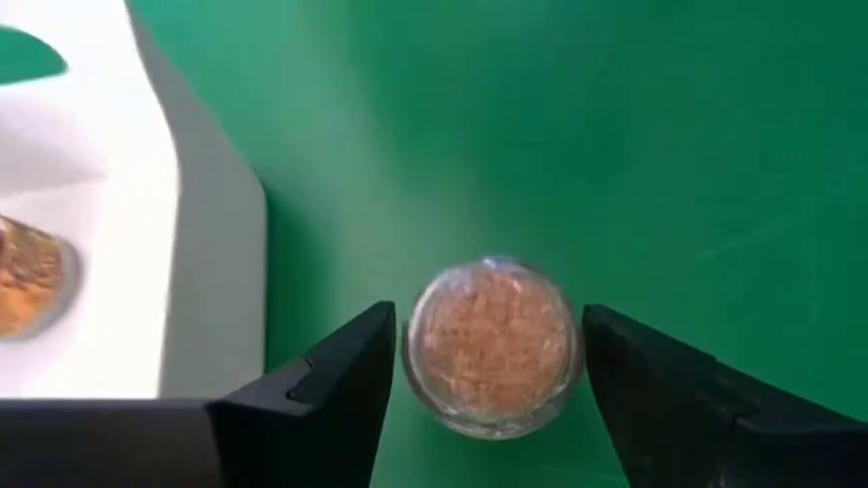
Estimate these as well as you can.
The estimated depth of the spice jar at pixel column 492, row 339 from the camera is 8.7 cm.
The spice jar at pixel column 492, row 339 is roughly 3.5 cm across.
